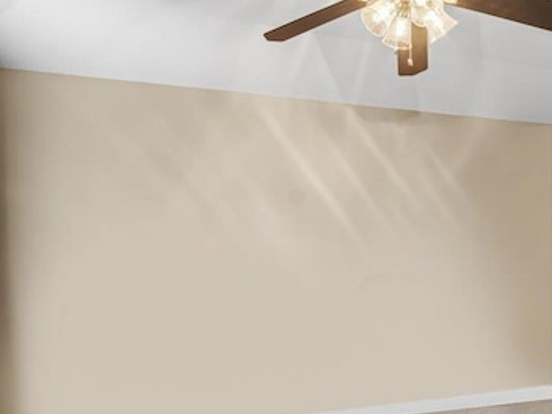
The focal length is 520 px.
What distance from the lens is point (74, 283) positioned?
321cm

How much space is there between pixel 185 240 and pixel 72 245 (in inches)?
25.1

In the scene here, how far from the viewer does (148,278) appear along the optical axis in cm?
330

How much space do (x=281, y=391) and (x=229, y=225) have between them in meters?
1.15

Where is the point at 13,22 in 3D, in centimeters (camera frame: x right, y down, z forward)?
(-126, -88, 280)

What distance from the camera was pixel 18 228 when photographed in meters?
3.19

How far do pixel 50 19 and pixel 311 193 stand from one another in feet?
5.70

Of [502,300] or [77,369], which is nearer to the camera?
[77,369]

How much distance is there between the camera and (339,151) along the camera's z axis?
11.9ft

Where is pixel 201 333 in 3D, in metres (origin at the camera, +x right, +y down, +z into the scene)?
(-0.46, 0.81, 3.33)

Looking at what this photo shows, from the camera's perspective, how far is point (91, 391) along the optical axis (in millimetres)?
3171

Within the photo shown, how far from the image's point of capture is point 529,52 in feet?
10.3

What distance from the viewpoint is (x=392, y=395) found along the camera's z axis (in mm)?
3550

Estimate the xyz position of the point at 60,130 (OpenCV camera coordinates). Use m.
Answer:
(-1.24, -0.43, 3.28)

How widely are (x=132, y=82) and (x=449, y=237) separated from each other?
7.83ft

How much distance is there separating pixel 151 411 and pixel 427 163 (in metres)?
2.50

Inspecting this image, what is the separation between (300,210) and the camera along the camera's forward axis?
3531mm

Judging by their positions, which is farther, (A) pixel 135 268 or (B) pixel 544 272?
(B) pixel 544 272

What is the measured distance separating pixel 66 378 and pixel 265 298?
125cm

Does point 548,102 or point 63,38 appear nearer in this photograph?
point 63,38

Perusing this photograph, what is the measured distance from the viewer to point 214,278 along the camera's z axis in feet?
11.1
